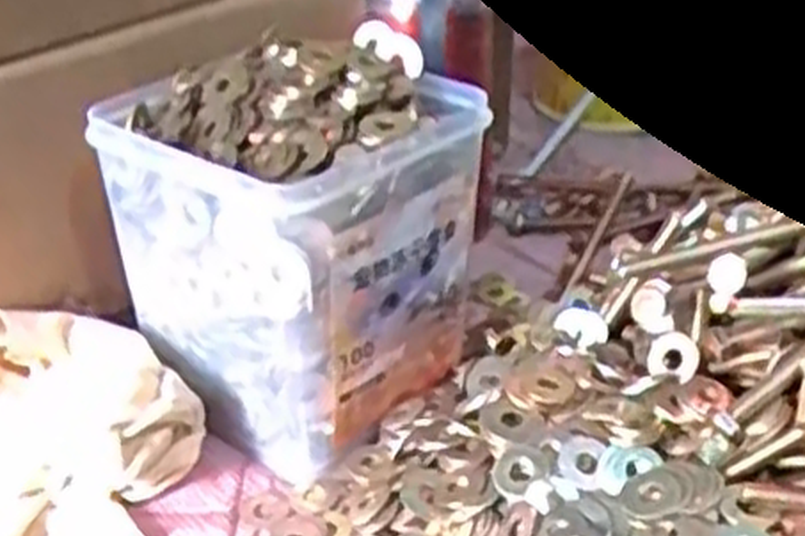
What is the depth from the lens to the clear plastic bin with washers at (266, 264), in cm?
57.8
